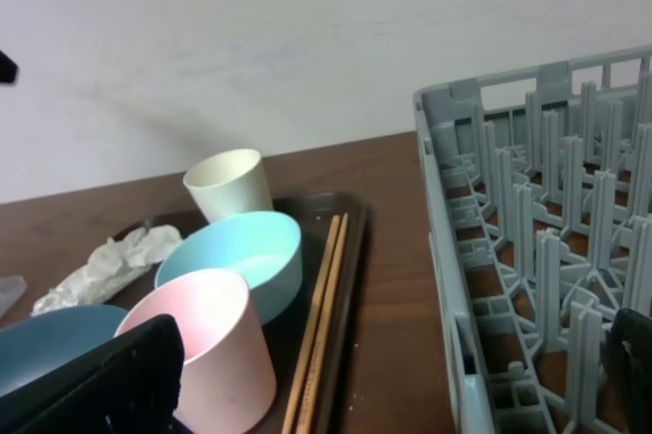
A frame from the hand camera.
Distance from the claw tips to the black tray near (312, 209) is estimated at 39.0 cm.
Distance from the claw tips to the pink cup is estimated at 17.4 cm.
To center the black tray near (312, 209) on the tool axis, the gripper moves 8.4 cm to the left and 14.2 cm down.
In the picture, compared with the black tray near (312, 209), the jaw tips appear lower.
